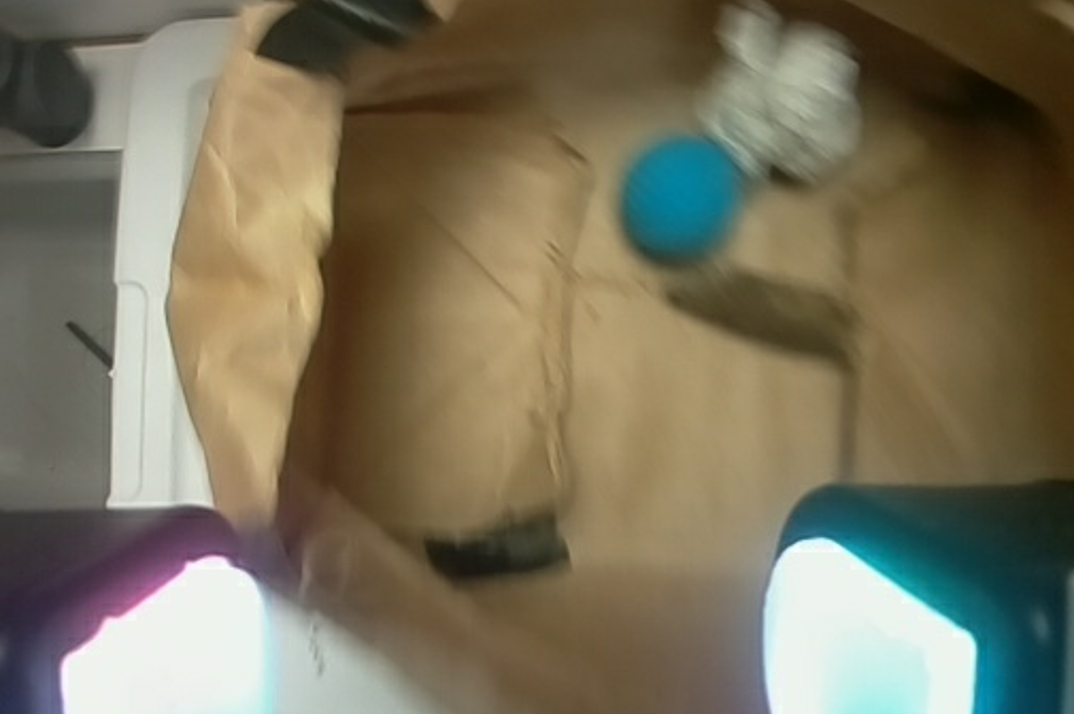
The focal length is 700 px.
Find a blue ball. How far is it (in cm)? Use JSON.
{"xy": [681, 194], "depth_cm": 22.1}
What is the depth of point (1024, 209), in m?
0.228
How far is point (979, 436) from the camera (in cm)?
22.5
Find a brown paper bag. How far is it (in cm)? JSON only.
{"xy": [249, 275], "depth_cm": 14.9}
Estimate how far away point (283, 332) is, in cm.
14.7
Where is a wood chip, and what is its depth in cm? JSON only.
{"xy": [766, 311], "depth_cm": 24.0}
